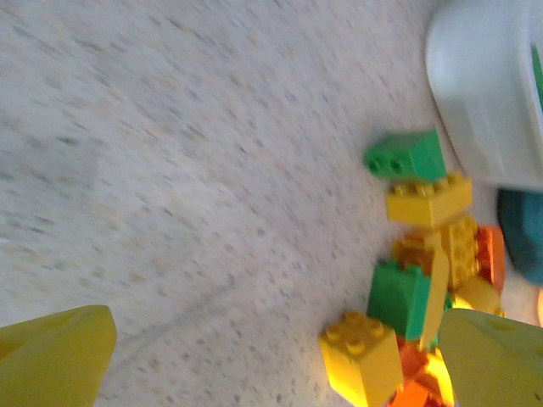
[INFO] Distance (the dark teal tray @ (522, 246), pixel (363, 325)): 20.7 centimetres
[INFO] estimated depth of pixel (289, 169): 17.3 centimetres
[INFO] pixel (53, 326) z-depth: 7.7 centimetres
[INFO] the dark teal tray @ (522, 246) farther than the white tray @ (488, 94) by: 10.4 centimetres
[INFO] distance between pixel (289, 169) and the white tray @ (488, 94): 13.0 centimetres
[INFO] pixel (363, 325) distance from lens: 19.3 centimetres
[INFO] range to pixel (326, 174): 18.7 centimetres
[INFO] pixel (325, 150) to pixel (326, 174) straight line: 1.3 centimetres
